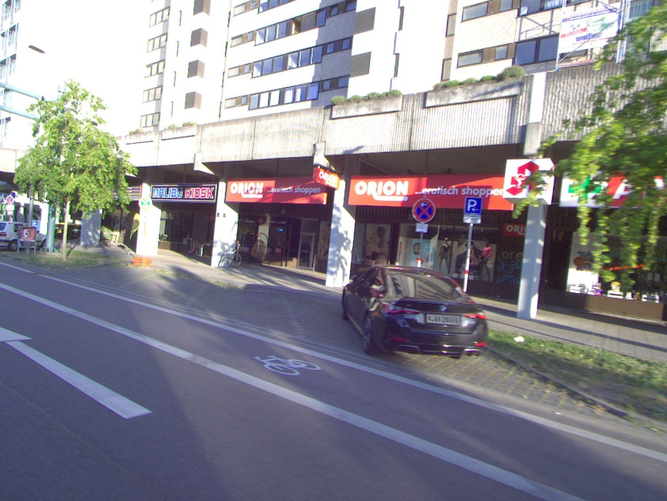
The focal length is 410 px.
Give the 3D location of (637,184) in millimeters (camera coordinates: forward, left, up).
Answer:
(6641, -4740, 984)

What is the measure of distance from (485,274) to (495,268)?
0.54m

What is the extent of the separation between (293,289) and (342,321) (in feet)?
17.6

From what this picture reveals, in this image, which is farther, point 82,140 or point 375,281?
point 82,140

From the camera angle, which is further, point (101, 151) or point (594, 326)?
point (101, 151)

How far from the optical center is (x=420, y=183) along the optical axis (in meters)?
14.8

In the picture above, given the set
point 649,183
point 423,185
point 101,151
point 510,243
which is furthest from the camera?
point 510,243

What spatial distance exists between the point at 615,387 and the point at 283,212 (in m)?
20.8

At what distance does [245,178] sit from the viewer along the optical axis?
21.9 meters

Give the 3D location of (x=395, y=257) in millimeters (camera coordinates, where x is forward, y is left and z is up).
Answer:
(21285, -3178, -352)

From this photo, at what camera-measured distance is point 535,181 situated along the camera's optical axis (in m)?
6.56

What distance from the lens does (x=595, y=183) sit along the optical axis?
20.6 ft

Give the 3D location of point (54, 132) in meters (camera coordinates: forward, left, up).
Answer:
(15.17, 10.48, 4.25)

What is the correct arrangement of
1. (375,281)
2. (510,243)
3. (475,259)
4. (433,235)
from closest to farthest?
(375,281)
(510,243)
(475,259)
(433,235)

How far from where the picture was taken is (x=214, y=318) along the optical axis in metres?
8.86

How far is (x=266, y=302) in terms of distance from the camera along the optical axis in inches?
462

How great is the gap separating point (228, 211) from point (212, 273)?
4.01 metres

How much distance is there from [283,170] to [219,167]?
126 inches

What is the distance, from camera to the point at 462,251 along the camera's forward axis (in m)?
20.1

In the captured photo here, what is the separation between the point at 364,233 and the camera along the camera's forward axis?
22.3m

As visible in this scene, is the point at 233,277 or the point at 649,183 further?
the point at 233,277

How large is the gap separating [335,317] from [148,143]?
17177 mm

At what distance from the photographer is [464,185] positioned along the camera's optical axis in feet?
45.8
